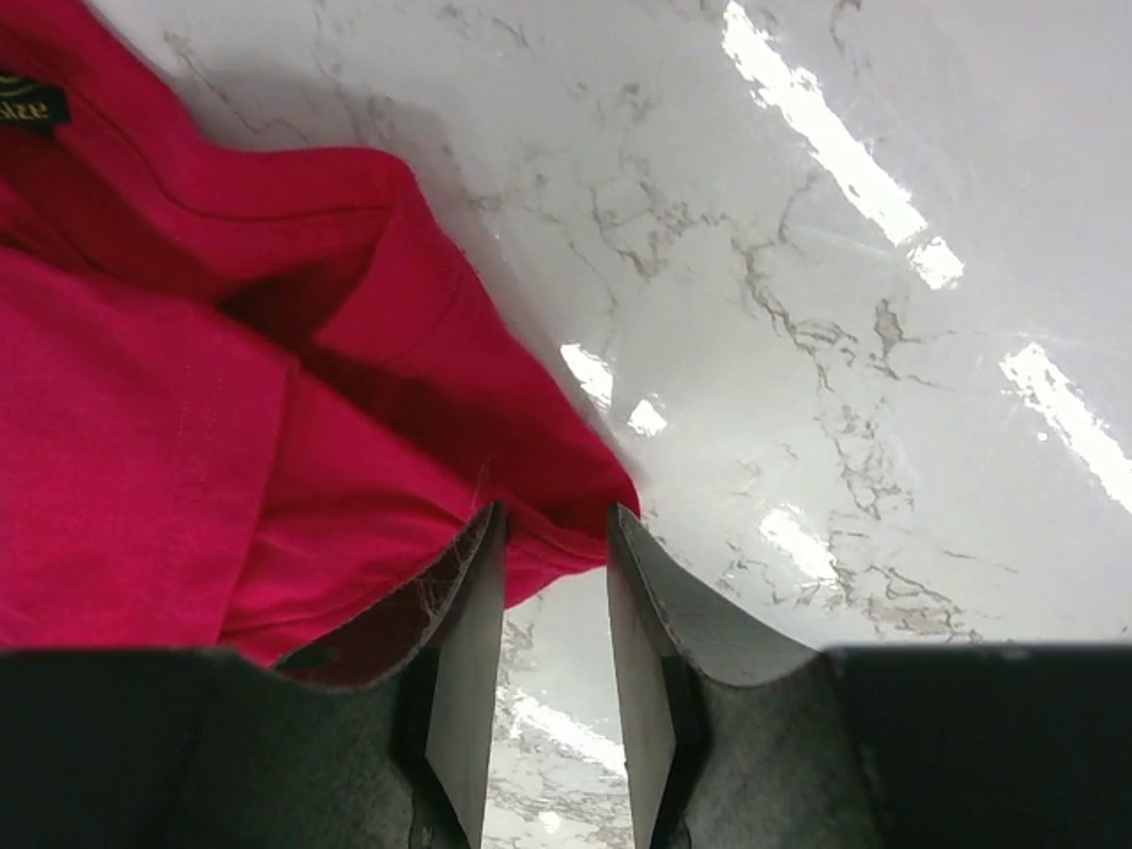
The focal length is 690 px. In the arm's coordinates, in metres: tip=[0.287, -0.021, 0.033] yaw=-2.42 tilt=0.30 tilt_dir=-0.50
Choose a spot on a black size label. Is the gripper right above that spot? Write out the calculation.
Black size label: at (32, 105)
Where the gripper would land: (561, 476)
Gap right in the image ≈ -0.094 m
Gap up in the image ≈ 0.080 m
Image right, in the arm's axes = (cos(yaw), sin(yaw)) = (cos(-2.42), sin(-2.42)) = (-0.751, -0.661)
Image up, in the arm's axes = (-sin(yaw), cos(yaw)) = (0.661, -0.751)
Move = gap right × image right + gap up × image up = -0.094 × (-0.751, -0.661) + 0.080 × (0.661, -0.751) = (0.123, 0.002) m
Target = tip + move = (0.287, -0.021) + (0.123, 0.002) = (0.410, -0.019) m
Distance to move = √(0.123² + 0.002²) = 0.123 m
Lined up (within 0.02 m)? 0.123 ≥ 0.02, so no
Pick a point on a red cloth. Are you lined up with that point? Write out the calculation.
Red cloth: at (269, 390)
Where the gripper would land: (561, 476)
Gap right in the image ≈ -0.062 m
Gap up in the image ≈ 0.025 m
Image right, in the arm's axes = (cos(yaw), sin(yaw)) = (cos(-2.42), sin(-2.42)) = (-0.751, -0.661)
Image up, in the arm's axes = (-sin(yaw), cos(yaw)) = (0.661, -0.751)
Move = gap right × image right + gap up × image up = -0.062 × (-0.751, -0.661) + 0.025 × (0.661, -0.751) = (0.063, 0.022) m
Target = tip + move = (0.287, -0.021) + (0.063, 0.022) = (0.350, 0.001) m
Distance to move = √(0.063² + 0.022²) = 0.067 m
Lined up (within 0.02 m)? 0.067 ≥ 0.02, so no
